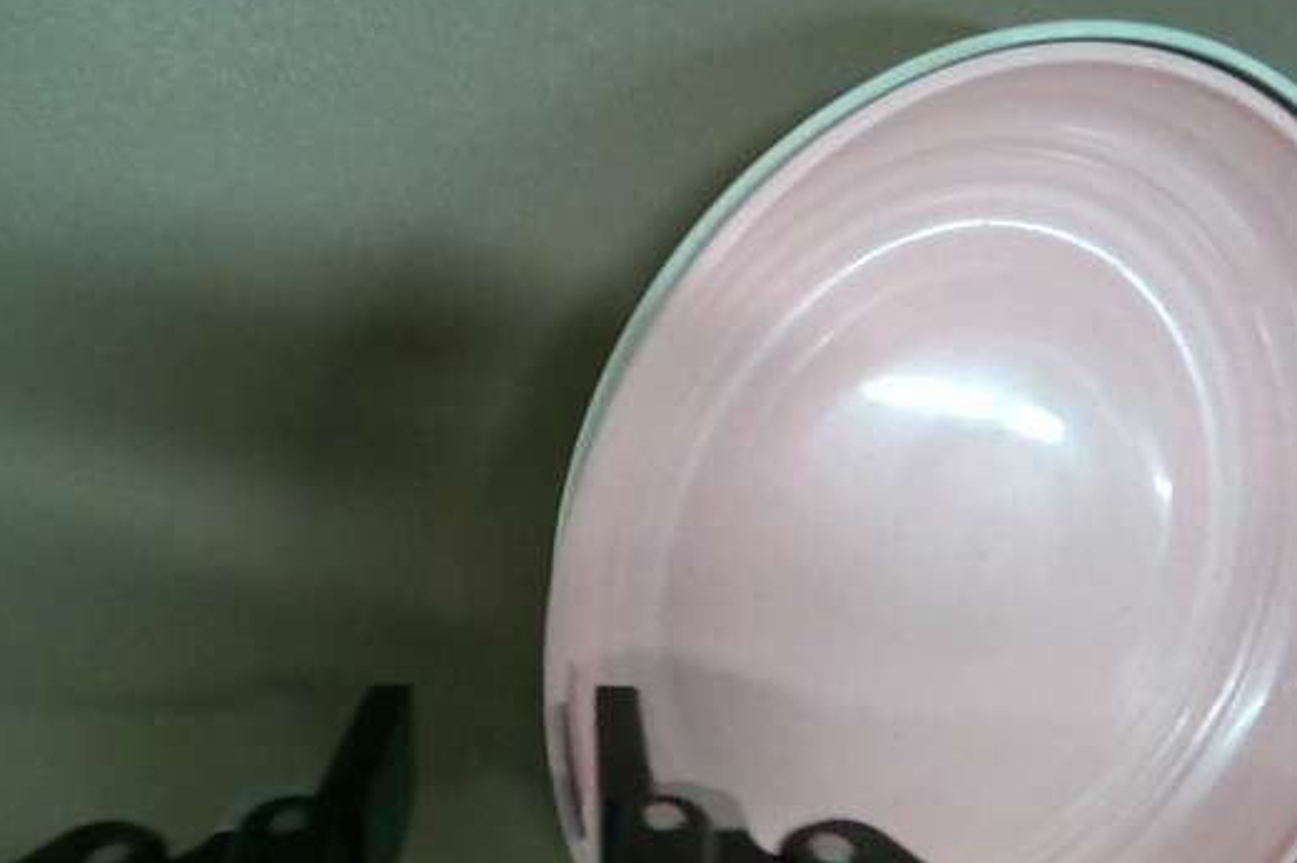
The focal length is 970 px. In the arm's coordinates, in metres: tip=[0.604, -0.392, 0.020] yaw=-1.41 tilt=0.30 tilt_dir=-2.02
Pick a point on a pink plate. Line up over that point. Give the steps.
Pink plate: at (956, 527)
Where the gripper would land: (475, 665)
Offset right in the image ≈ 0.094 m
Offset up in the image ≈ 0.023 m
Image right, in the arm's axes = (cos(yaw), sin(yaw)) = (cos(-1.41), sin(-1.41)) = (0.160, -0.987)
Image up, in the arm's axes = (-sin(yaw), cos(yaw)) = (0.987, 0.160)
Move = offset right * image right + offset up * image up = 0.094 * (0.160, -0.987) + 0.023 * (0.987, 0.160) = (0.038, -0.089) m
New position = tip + move = (0.604, -0.392) + (0.038, -0.089) = (0.642, -0.481) m
Distance to move = sqrt(0.038^2 + (-0.089)^2) = 0.097 m
Lined up before moving (within 0.02 m)? 0.097 >= 0.02, so no
